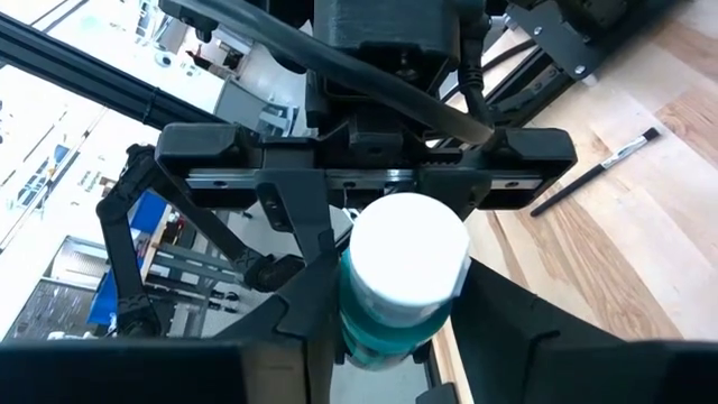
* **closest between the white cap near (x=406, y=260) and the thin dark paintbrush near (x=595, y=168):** the white cap
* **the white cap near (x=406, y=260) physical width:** 3 centimetres
